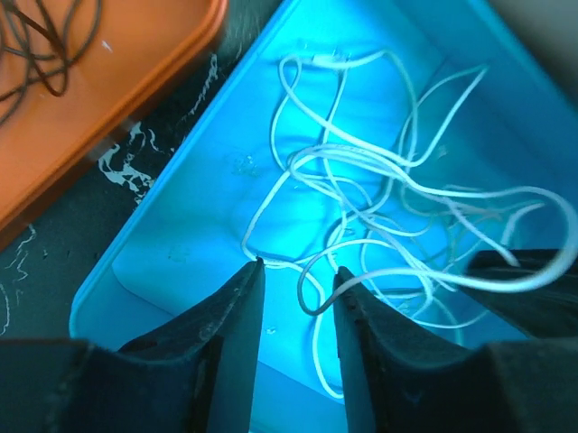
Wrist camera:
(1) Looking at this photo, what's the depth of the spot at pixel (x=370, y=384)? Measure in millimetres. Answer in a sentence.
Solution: From the viewpoint of this photo, the spot at pixel (x=370, y=384) is 76 millimetres away.
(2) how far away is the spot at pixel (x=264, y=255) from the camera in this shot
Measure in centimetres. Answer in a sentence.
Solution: In this image, the depth of the spot at pixel (x=264, y=255) is roughly 20.2 centimetres.
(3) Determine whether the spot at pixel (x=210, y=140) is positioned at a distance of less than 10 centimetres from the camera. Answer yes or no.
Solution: No.
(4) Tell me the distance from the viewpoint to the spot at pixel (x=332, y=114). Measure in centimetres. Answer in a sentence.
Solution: Along the camera's viewing axis, the spot at pixel (x=332, y=114) is 18.1 centimetres out.
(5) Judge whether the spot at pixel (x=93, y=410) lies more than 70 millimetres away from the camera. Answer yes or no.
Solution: No.
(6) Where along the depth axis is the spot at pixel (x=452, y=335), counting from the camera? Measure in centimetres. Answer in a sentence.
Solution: The spot at pixel (x=452, y=335) sits 22.8 centimetres from the camera.
